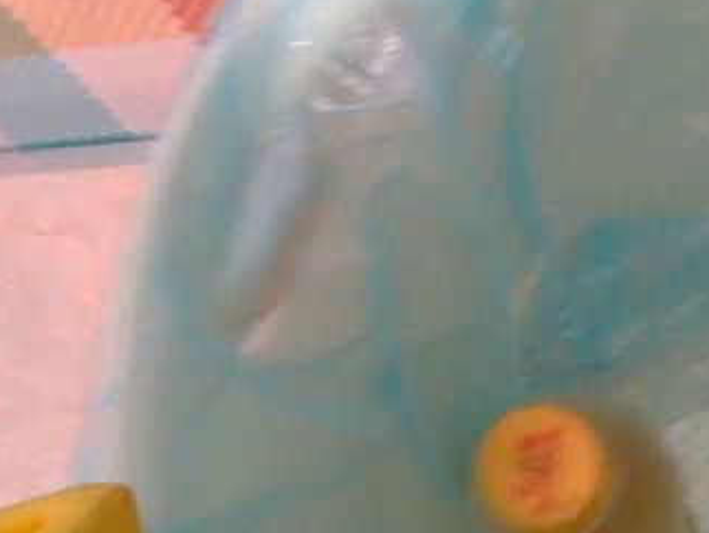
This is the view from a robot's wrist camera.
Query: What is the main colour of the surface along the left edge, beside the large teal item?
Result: It is mostly pink.
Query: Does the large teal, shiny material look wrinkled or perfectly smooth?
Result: Wrinkled
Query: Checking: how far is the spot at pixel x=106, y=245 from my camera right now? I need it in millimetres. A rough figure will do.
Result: 530
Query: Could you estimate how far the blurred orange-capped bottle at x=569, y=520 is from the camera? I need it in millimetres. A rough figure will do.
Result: 198
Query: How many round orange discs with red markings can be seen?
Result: There is one.
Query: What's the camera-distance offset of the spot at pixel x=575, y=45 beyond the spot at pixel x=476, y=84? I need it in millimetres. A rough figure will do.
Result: 30
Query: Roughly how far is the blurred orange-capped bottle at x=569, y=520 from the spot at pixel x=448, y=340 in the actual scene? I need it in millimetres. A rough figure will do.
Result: 51
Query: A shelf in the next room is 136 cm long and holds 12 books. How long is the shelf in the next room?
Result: 136 cm
